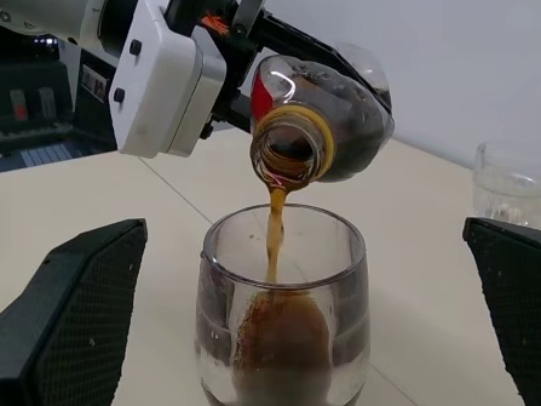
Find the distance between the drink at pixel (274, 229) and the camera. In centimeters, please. 20.9 centimeters.
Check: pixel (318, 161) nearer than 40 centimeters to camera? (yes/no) Yes.
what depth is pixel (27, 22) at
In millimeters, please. 223 millimeters.
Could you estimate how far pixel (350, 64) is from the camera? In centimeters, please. 21.0 centimeters.
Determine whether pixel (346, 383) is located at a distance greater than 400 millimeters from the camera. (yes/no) No.
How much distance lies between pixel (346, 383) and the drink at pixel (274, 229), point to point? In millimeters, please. 70 millimeters.
